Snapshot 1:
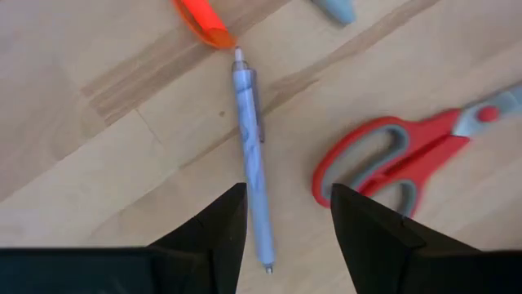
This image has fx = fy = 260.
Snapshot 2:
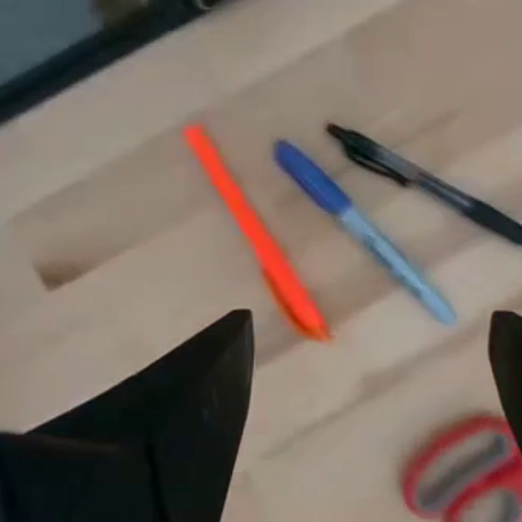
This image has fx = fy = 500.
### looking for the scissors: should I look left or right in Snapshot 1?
right

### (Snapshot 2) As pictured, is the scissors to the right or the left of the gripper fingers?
right

